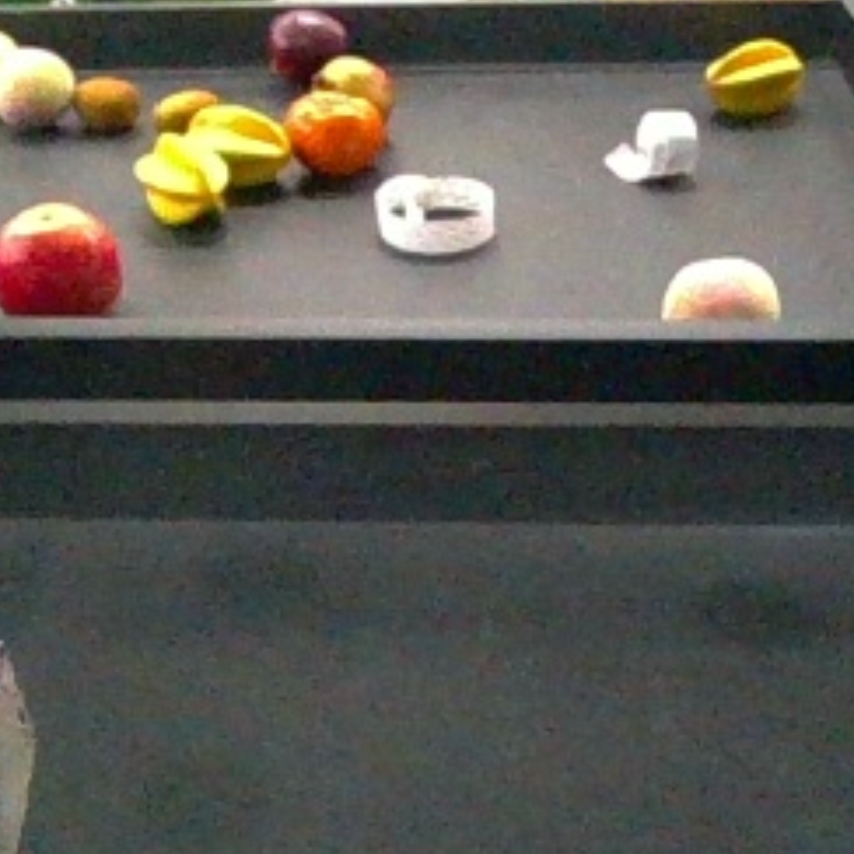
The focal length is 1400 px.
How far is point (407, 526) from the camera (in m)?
0.814
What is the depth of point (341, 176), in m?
1.249
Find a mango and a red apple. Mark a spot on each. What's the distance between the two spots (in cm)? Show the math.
Mango: at (722, 292), depth ≈ 95.0 cm
Red apple: at (57, 253), depth ≈ 100.2 cm
Gap across the image ≈ 46.9 cm
Depth gap = 100.2 - 95.0 = 5.2 cm
Total distance = √(gap across the image² + depth gap²) = √(46.9² + 5.2²) = 47.2 cm
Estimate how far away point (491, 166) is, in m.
1.266
